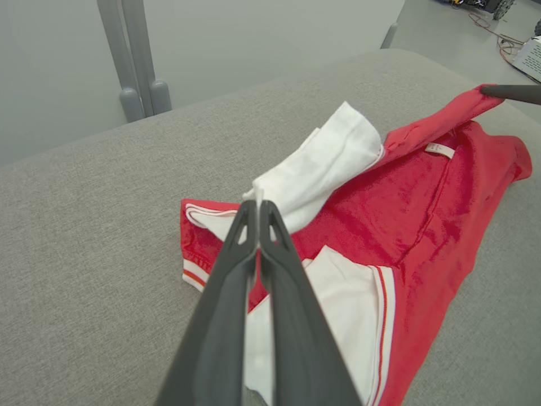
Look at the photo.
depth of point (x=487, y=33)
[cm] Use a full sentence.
The camera sees point (x=487, y=33) at a depth of 218.3 cm.

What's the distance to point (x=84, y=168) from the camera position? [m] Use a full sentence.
From the viewpoint of this photo, point (x=84, y=168) is 0.278 m away.

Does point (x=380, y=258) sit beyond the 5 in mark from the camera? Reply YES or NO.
YES

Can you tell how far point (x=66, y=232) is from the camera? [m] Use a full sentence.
The distance between the lens and point (x=66, y=232) is 0.231 m.

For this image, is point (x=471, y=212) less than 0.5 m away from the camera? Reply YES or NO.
YES

